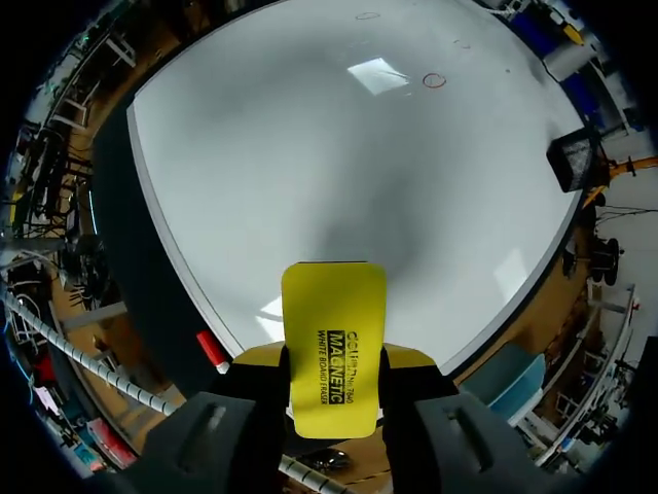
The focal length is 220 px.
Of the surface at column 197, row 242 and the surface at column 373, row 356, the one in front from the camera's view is the surface at column 373, row 356.
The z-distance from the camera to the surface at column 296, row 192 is 18 cm.
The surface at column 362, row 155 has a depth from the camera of 18 cm.
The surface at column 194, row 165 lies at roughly 17 cm from the camera.
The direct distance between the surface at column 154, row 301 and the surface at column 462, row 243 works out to 33 cm.
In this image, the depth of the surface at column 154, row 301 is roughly 18 cm.
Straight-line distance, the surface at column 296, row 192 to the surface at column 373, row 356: 14 cm.
